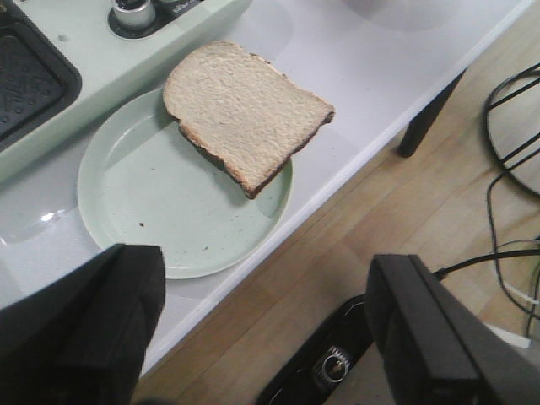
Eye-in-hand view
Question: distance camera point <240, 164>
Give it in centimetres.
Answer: Approximately 35.2 cm.

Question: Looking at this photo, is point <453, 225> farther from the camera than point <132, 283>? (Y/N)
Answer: Y

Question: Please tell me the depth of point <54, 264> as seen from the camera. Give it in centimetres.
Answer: I'd estimate 34.8 cm.

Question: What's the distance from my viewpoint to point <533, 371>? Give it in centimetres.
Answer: The depth is 7.1 cm.

